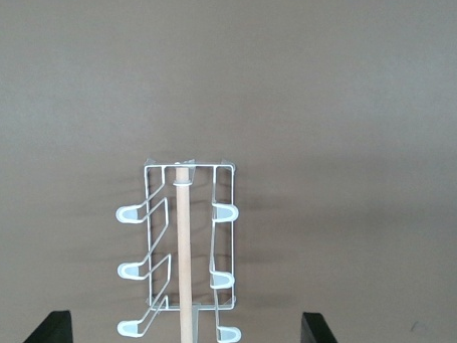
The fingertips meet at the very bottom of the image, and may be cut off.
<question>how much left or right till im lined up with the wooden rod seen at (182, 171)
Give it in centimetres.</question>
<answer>left by 2.1 cm</answer>
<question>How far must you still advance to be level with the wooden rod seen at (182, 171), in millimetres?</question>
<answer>256 mm</answer>
